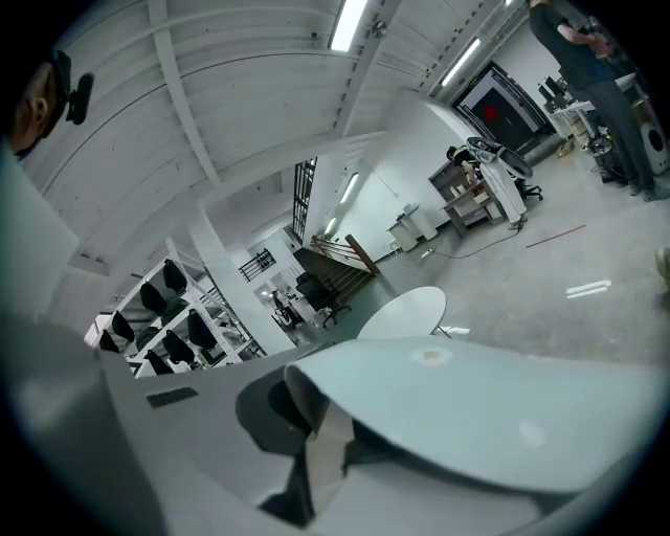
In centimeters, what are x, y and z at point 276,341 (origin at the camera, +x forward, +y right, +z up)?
(140.3, -59.7, -71.7)

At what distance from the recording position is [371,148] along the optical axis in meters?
3.201

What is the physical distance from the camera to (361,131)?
241.1 cm

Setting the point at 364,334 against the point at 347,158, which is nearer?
the point at 364,334

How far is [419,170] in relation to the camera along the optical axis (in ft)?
9.022

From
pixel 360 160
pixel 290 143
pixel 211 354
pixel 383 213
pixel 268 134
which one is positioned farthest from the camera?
pixel 383 213

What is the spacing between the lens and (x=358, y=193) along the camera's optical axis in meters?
4.464

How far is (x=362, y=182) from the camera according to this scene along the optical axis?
4.107 metres

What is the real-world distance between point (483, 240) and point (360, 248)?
8.764ft

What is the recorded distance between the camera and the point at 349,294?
3843 millimetres

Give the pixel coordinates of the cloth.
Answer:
[492, 409]

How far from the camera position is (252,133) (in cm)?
142.8

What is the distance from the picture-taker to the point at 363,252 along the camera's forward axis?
13.212ft

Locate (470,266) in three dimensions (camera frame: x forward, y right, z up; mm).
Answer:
(1674, 1664, 17)

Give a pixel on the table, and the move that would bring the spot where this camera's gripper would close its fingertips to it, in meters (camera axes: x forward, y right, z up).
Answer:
[403, 311], offset (0.647, 0.333, -0.167)

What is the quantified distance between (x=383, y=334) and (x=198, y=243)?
189.3 centimetres

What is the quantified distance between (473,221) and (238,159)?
12.930 ft

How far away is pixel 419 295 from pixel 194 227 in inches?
85.48

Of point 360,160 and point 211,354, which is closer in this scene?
point 211,354
